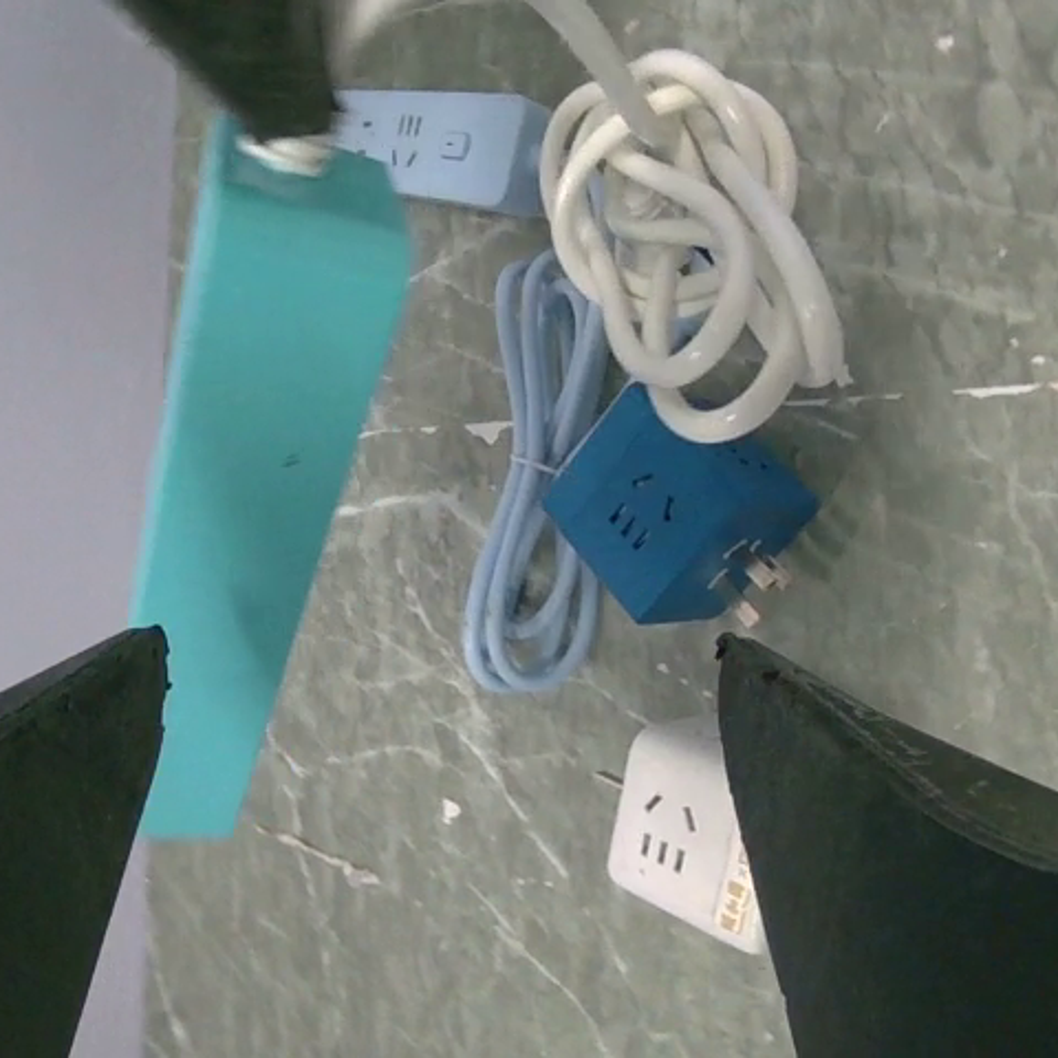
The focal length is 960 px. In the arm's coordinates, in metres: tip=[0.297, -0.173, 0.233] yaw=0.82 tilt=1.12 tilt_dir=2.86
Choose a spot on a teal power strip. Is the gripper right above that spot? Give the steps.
Teal power strip: pixel (261, 441)
Going straight down, the gripper lands at: (927, 615)
Error right in the picture ≈ -0.025 m
Error up in the picture ≈ 0.033 m
Picture right, in the arm's axes = (cos(yaw), sin(yaw)) = (cos(0.82), sin(0.82)) = (0.682, 0.731)
Picture up, in the arm's axes = (-sin(yaw), cos(yaw)) = (-0.731, 0.682)
Move = error right * picture right + error up * picture up = -0.025 * (0.682, 0.731) + 0.033 * (-0.731, 0.682) = (-0.041, 0.004) m
Goal = tip + move = (0.297, -0.173) + (-0.041, 0.004) = (0.256, -0.169) m
Length of the move = sqrt((-0.041)^2 + 0.004^2) = 0.041 m
Lined up (within 0.02 m)? 0.041 >= 0.02, so no
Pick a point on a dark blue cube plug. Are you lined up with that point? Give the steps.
Dark blue cube plug: pixel (679, 532)
Going straight down, the gripper lands at: (927, 615)
Error right in the picture ≈ -0.055 m
Error up in the picture ≈ 0.027 m
Picture right, in the arm's axes = (cos(yaw), sin(yaw)) = (cos(0.82), sin(0.82)) = (0.682, 0.731)
Picture up, in the arm's axes = (-sin(yaw), cos(yaw)) = (-0.731, 0.682)
Move = error right * picture right + error up * picture up = -0.055 * (0.682, 0.731) + 0.027 * (-0.731, 0.682) = (-0.057, -0.022) m
Goal = tip + move = (0.297, -0.173) + (-0.057, -0.022) = (0.240, -0.195) m
Length of the move = sqrt((-0.057)^2 + (-0.022)^2) = 0.061 m
Lined up (within 0.02 m)? 0.061 >= 0.02, so no
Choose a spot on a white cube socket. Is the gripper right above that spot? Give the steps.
White cube socket: pixel (679, 838)
Going straight down, the gripper lands at: (927, 615)
Error right in the picture ≈ -0.057 m
Error up in the picture ≈ -0.071 m
Picture right, in the arm's axes = (cos(yaw), sin(yaw)) = (cos(0.82), sin(0.82)) = (0.682, 0.731)
Picture up, in the arm's axes = (-sin(yaw), cos(yaw)) = (-0.731, 0.682)
Move = error right * picture right + error up * picture up = -0.057 * (0.682, 0.731) + (-0.071) * (-0.731, 0.682) = (0.013, -0.090) m
Goal = tip + move = (0.297, -0.173) + (0.013, -0.090) = (0.310, -0.263) m
Length of the move = sqrt(0.013^2 + (-0.090)^2) = 0.091 m
Lined up (within 0.02 m)? 0.091 >= 0.02, so no
